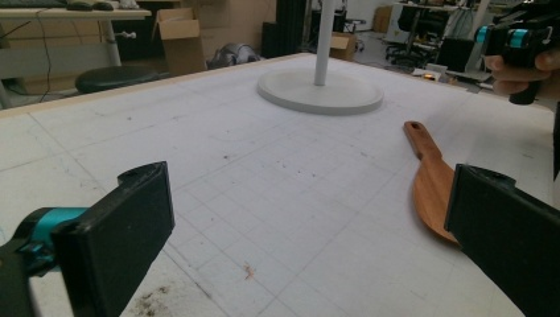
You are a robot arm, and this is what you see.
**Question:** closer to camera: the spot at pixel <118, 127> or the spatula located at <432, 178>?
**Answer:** Pretty sure it's the spatula located at <432, 178>.

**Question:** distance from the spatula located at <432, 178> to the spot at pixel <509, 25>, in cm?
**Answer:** Around 16.4 centimeters, point to point.

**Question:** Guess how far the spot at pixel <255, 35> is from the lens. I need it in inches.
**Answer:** Roughly 114.5 inches from the viewpoint.

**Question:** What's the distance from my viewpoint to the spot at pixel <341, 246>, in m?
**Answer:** I'd say 0.199 meters.

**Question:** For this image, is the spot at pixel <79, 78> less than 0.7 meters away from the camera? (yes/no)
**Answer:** no

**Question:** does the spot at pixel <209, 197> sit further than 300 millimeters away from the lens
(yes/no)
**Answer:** no

